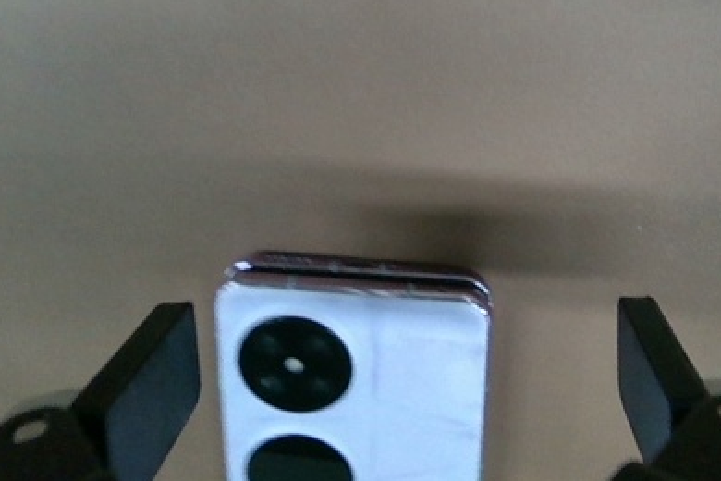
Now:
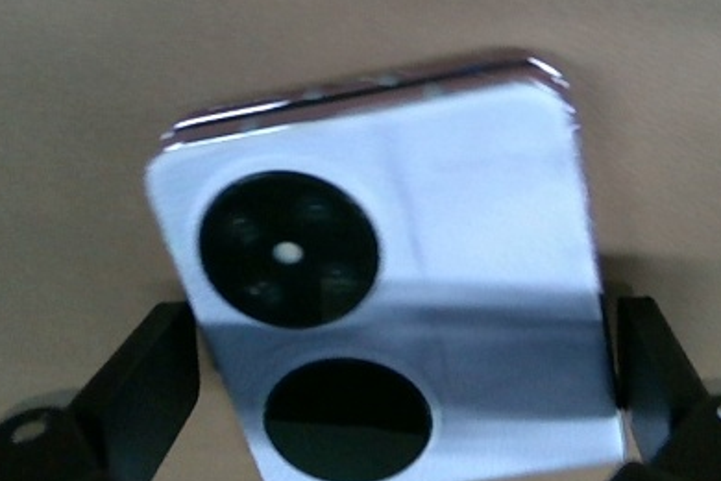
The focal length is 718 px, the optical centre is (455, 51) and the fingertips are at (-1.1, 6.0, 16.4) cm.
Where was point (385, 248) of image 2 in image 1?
[354, 376]
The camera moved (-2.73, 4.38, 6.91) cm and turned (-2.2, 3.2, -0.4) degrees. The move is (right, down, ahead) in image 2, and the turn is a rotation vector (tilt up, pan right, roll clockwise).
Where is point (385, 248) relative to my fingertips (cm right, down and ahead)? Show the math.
In image 1: (354, 376)
Lens distortion: small
With the camera's turn undone = (354, 376) rotated by (2.2, -3.2, 0.4) degrees = (313, 345)
Parallax in y = 345 - 248 = 97 px
Pixels from centre = 345 - 51 = 294 px
Depth = (focal length × move down - pixels from centre × move ahead) / parallax = (718 × 4.38 - 294 × 6.91) / 97 = (3144.84 - 2031.54) / 97 = 1113.3 / 97 = 11.5 cm
Right of the camera = (x - centre x) × depth / focal length = (385 - 455) × 11.5 / 718 = -1.1 cm
Down from the camera = (y - centre y) × depth / focal length = (248 - 51) × 11.5 / 718 = 3.2 cm
From the fingertips = (right, down, depth) - fingertips = (-1.1, 3.2, 11.5) - (-1.1, 6.0, 16.4) = (0.0, -2.8, -4.9) cm
Between the fingers? no
